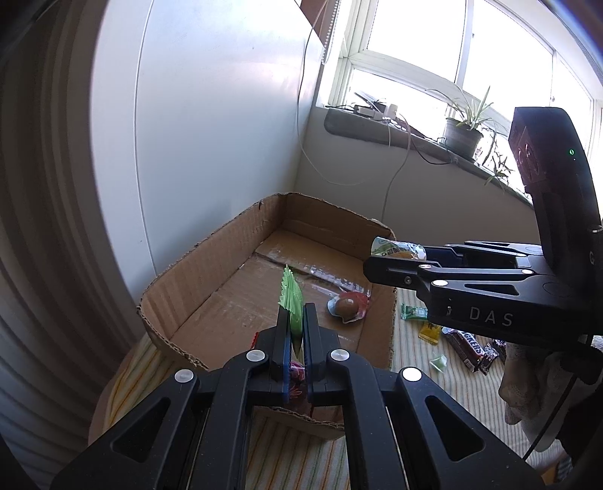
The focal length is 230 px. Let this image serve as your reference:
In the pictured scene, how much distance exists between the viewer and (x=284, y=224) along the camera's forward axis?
0.344 m

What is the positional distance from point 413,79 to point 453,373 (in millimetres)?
1462

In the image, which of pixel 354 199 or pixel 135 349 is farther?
pixel 354 199

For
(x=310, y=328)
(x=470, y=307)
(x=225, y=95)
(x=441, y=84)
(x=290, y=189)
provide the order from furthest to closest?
(x=441, y=84) → (x=290, y=189) → (x=225, y=95) → (x=310, y=328) → (x=470, y=307)

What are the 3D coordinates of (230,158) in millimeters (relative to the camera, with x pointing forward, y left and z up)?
(267, 84, 116)

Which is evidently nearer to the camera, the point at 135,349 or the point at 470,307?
the point at 470,307

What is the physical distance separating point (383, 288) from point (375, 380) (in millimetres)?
174

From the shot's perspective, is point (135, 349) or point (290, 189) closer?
point (135, 349)

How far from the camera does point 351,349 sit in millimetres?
202

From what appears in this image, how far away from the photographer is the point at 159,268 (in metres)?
0.190

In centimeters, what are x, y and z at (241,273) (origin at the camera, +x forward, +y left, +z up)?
(25.7, 6.3, -2.6)

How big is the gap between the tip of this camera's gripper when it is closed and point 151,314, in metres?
0.107

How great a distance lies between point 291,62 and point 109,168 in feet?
1.249

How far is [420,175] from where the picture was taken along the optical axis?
1.998 feet

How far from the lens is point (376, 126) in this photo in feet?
1.899

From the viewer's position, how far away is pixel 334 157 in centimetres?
65.9

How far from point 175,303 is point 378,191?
2.152 feet

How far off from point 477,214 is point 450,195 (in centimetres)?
13.6

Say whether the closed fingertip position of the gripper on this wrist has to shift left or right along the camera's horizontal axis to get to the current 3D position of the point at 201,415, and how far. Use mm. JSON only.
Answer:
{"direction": "left", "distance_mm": 32}

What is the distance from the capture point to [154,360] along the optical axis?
0.151 m

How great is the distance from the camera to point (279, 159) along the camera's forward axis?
47.7 cm

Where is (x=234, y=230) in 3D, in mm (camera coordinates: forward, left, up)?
(238, 65, 21)

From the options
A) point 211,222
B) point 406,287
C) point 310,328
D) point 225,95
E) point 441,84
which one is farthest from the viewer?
point 441,84

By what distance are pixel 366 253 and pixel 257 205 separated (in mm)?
162

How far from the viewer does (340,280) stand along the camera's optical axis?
27.7 cm

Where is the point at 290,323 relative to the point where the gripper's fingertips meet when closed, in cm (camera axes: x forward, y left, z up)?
(-3.0, 0.3, 0.2)

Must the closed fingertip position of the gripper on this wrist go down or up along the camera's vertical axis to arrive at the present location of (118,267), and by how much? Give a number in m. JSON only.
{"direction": "up", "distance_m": 0.023}
